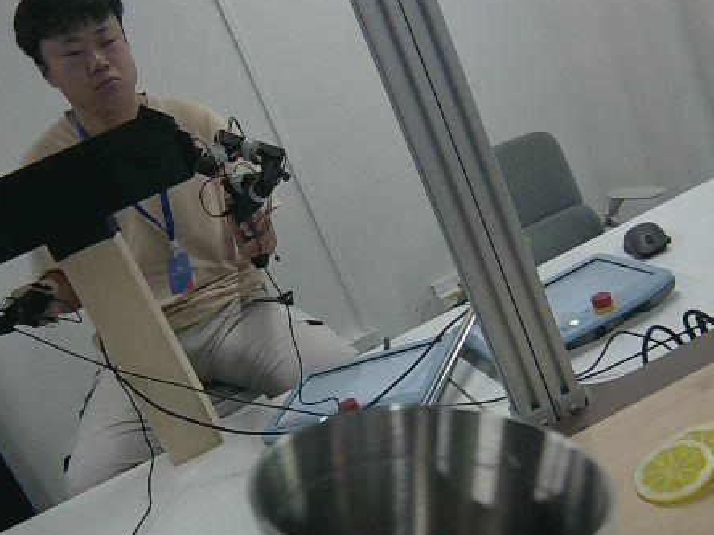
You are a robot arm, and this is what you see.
Question: From the camera, how far is the spot at <627, 315>? A rough figure will do.
Answer: 1.1m

Question: Estimate the camera's range to the spot at <106, 494>. A rough figure will do.
Answer: 1.3m

Question: Need the camera-distance difference: the spot at <193, 246> minus the spot at <486, 140>. A rough figure will do.
Answer: 1.1m

Question: distance from the spot at <676, 89> to the spot at <193, 246>? A rough figure will do.
Answer: 1.8m

Question: What depth would a depth sensor at the camera report for the spot at <217, 293>? A rough figure will do.
Answer: 1.7m

Question: Let me know the depth of the spot at <676, 89>. A rough figure will do.
Answer: 2.6m

